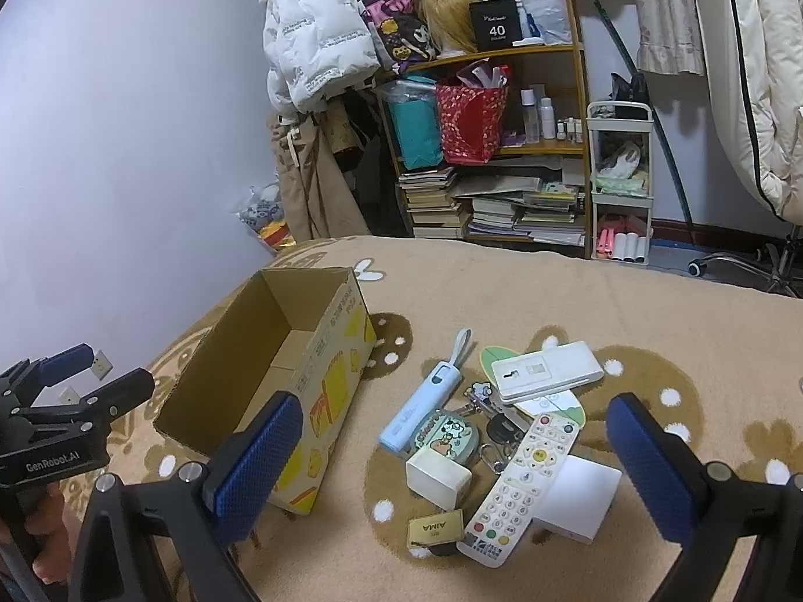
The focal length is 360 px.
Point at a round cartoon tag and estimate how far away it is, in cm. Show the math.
Location: (447, 437)
Edges: (419, 430), (479, 444)
Size in the image = √((479 − 419)² + (444 − 430)²) = 62 px
True size ≈ 5.4 cm
Depth = focal length × true size ÷ size in the image = 360 × 5.4 ÷ 62 = 31.4 cm
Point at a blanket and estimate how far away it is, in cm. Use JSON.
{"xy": [716, 346], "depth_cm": 32.3}
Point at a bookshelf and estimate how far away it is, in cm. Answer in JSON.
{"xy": [545, 149], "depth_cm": 100.8}
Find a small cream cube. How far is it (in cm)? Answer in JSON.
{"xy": [438, 477], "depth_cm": 24.8}
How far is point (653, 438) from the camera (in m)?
0.077
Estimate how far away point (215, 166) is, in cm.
111.3
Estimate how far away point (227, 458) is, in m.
0.067
